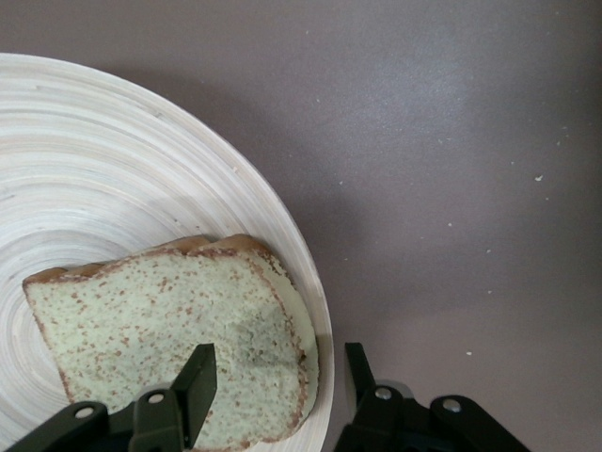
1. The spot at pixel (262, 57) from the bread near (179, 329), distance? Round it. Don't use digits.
Fifteen centimetres
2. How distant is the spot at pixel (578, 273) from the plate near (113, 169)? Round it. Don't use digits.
Twenty-six centimetres
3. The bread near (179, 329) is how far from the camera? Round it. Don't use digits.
Eighteen centimetres
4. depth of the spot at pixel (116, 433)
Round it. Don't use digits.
Ten centimetres
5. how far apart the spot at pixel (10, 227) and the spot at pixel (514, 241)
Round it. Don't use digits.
Twenty-eight centimetres
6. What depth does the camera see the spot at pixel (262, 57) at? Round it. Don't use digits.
Nineteen centimetres
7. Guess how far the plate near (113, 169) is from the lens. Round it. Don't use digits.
Eighteen centimetres
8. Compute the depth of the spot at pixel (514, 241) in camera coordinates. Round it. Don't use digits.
Twenty centimetres
